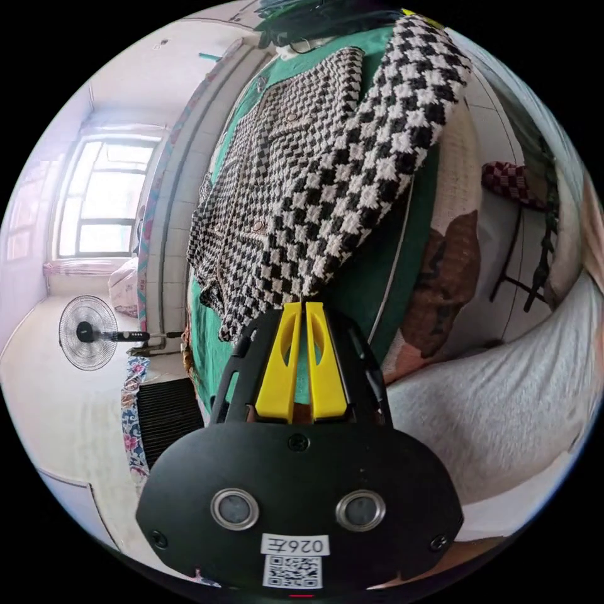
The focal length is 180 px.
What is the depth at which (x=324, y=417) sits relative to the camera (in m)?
0.06

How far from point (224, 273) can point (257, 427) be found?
390 mm

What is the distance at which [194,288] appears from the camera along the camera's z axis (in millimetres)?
634

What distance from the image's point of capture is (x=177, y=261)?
4.014ft

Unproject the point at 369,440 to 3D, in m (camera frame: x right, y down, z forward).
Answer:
(0.021, 0.044, 0.046)

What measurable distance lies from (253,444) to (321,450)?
2.2 centimetres

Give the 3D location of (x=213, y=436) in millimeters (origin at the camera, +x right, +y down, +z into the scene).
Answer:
(-31, 44, 45)

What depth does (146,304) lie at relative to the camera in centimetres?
113.0

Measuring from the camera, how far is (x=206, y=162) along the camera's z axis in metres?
1.03

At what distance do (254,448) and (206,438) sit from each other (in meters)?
0.02

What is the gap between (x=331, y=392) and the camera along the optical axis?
0.07 meters

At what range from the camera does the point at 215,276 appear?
41.6 centimetres

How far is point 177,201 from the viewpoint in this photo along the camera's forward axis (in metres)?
1.03

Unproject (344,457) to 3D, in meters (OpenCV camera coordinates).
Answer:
(0.012, 0.047, 0.042)

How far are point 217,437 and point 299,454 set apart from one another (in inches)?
1.08

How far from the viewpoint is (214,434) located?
46 mm

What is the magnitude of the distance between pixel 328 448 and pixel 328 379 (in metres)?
0.03
